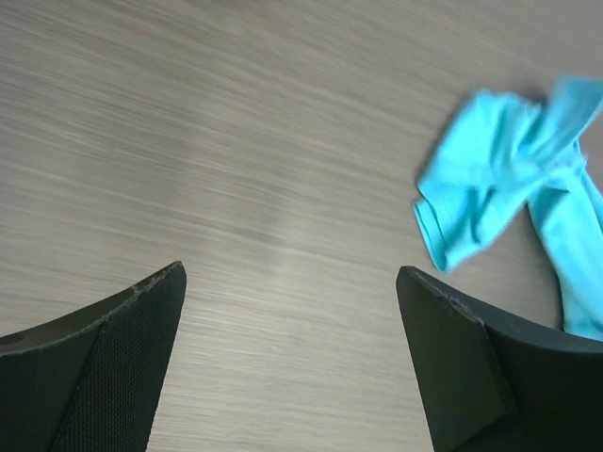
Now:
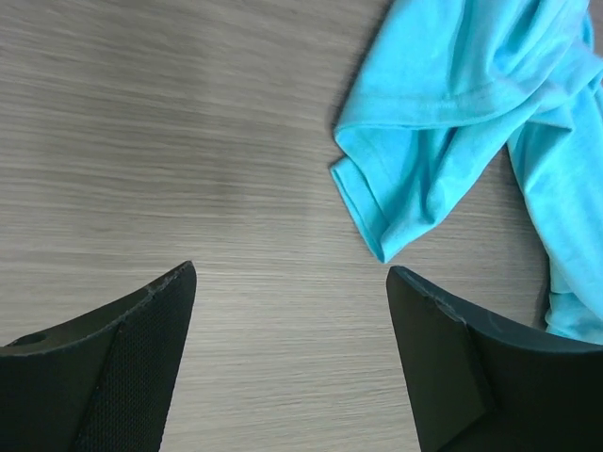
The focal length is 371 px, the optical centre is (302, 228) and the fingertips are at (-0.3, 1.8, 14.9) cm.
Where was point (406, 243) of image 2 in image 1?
[460, 258]
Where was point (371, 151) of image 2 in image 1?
[439, 197]
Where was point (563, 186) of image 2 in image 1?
[570, 232]
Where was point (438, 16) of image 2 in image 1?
[484, 122]
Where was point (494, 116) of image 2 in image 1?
[518, 182]
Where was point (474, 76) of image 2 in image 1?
[505, 157]
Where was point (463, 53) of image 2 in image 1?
[498, 143]
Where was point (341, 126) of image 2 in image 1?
[422, 179]
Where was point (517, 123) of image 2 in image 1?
[533, 187]
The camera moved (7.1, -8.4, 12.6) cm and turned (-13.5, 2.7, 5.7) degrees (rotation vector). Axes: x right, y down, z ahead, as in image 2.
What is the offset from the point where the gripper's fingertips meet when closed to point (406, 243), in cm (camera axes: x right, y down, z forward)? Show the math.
Same point in image 1: (460, 258)
Lens distortion: small
With the camera's turn undone = (460, 258) rotated by (13.5, -2.7, -5.7) degrees = (440, 155)
Parallax in y = 155 − 243 = -88 px
Pixels from centre = 155 − 228 = -73 px
Depth = (focal length × move down − pixels from centre × move ahead) / parallax = (371 × (-8.4) − (-73) × 12.6) / (-88) = (-3116.4 − (-919.8)) / (-88) = -2196.6 / (-88) = 25.0 cm
Right of the camera = (x − centre x) × depth / focal length = (406 − 302) × 25.0 / 371 = 7.0 cm
Down from the camera = (y − centre y) × depth / focal length = (243 − 228) × 25.0 / 371 = 1.0 cm
Offset = (right, down, depth) − fingertips = (7.0, 1.0, 25.0) − (-0.3, 1.8, 14.9) = (7.3, -0.8, 10.1) cm
If I closed now, would that point be between the fingertips? no
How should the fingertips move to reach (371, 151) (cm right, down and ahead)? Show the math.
Same point in image 1: (439, 197)
Lens distortion: small
With the camera's turn undone = (439, 197) rotated by (13.5, -2.7, -5.7) degrees = (418, 93)
Parallax in y = 93 − 151 = -58 px
Pixels from centre = 93 − 228 = -135 px
Depth = (focal length × move down − pixels from centre × move ahead) / parallax = (371 × (-8.4) − (-135) × 12.6) / (-58) = (-3116.4 − (-1701)) / (-58) = -1415.4 / (-58) = 24.4 cm
Right of the camera = (x − centre x) × depth / focal length = (371 − 302) × 24.4 / 371 = 4.5 cm
Down from the camera = (y − centre y) × depth / focal length = (151 − 228) × 24.4 / 371 = -5.1 cm
Offset = (right, down, depth) − fingertips = (4.5, -5.1, 24.4) − (-0.3, 1.8, 14.9) = (4.8, -6.9, 9.5) cm
If I closed now, would that point be between the fingertips? no
